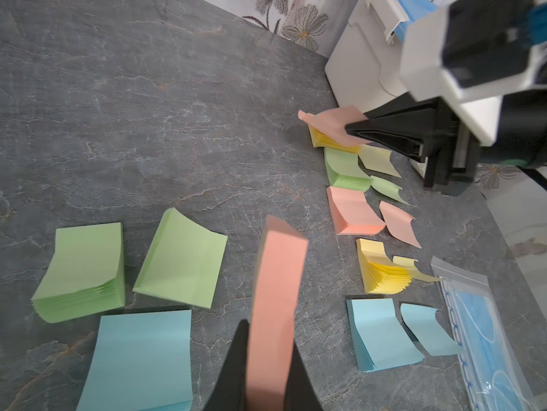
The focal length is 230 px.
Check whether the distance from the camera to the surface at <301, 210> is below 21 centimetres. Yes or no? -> no
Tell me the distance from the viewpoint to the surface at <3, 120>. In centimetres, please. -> 22.0 centimetres
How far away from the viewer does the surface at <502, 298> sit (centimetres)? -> 49.2 centimetres
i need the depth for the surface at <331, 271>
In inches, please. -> 12.9 inches
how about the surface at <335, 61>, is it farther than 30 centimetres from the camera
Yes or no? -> yes
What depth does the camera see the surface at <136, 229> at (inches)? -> 9.4 inches
